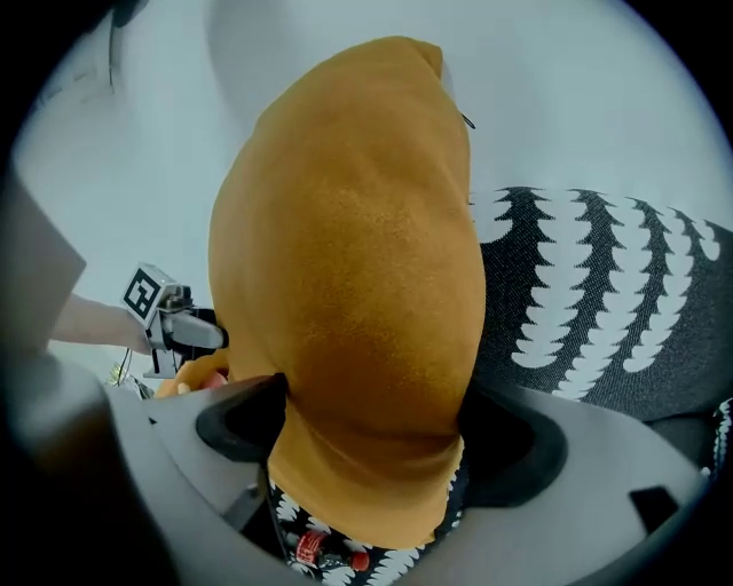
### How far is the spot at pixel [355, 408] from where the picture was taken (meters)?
About 0.084 m

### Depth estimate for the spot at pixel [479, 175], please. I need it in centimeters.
About 12.2 cm

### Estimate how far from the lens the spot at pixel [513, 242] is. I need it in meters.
About 0.111 m

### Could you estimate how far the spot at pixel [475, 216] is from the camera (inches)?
About 5.0 in

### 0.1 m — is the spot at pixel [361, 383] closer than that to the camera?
Yes

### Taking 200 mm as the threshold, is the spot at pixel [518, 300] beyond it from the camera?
No

